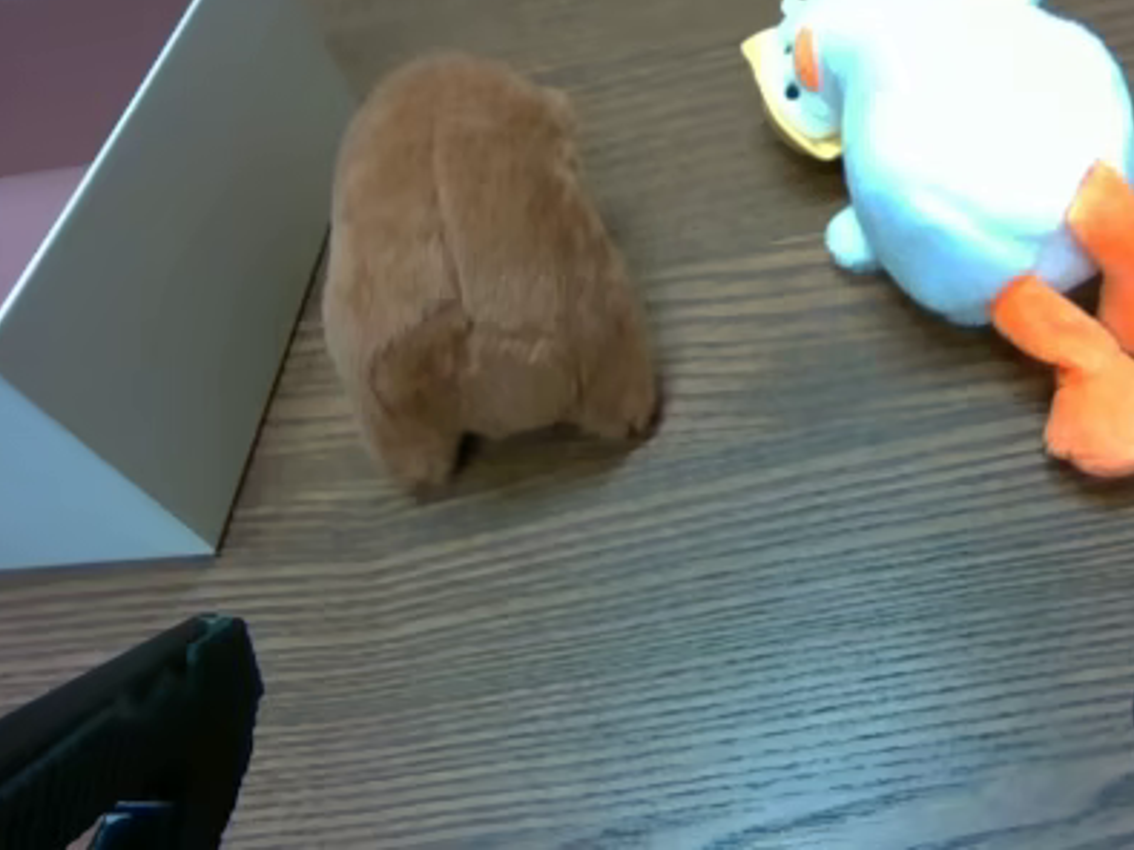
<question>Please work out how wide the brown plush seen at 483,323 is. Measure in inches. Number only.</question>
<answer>2.7</answer>
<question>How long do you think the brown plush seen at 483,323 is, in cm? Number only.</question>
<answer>9.8</answer>
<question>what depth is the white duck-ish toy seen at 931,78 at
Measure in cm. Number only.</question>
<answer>23.3</answer>
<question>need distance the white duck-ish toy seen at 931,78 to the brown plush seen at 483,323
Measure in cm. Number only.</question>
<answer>12.5</answer>
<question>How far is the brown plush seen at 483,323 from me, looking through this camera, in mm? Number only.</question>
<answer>213</answer>
